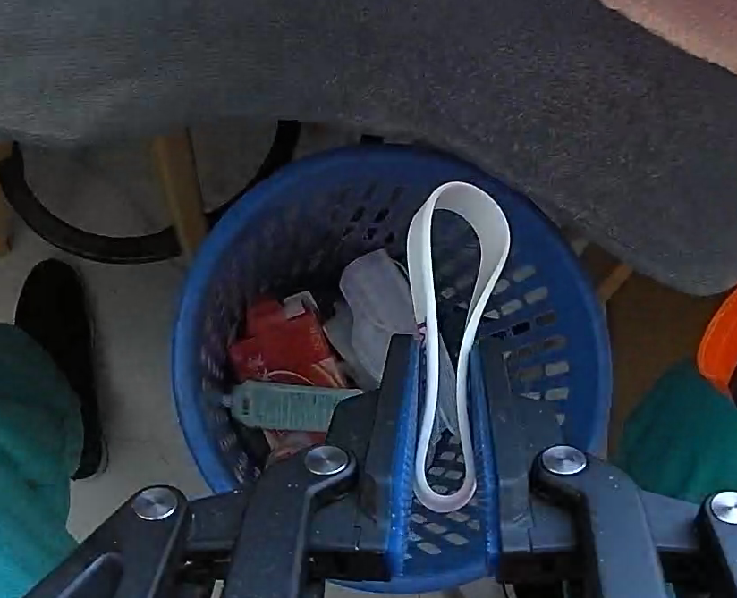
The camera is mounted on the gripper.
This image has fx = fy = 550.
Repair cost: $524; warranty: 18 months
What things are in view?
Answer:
There is a blue plastic basket with some discarded items in it, a white loop held in a black gripper, a black shoe, green-clothed legs and a grey cloth.
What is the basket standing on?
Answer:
A pale floor
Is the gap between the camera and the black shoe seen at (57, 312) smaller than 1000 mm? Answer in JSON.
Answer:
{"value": true}
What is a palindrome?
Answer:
A palindrome is a word or phrase that reads the same forwards and backwards, such as "level".
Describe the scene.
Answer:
A black gripper with blue pads holds a white loop-shaped band above a blue plastic basket. Inside the basket are a red package, a pale greenish item and some whitish items. Someone in green trousers and a black shoe is at the left, and grey fabric hangs across the top.
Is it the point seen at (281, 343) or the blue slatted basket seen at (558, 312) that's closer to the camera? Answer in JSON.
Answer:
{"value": "blue slatted basket"}
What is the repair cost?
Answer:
The repair cost is $524.
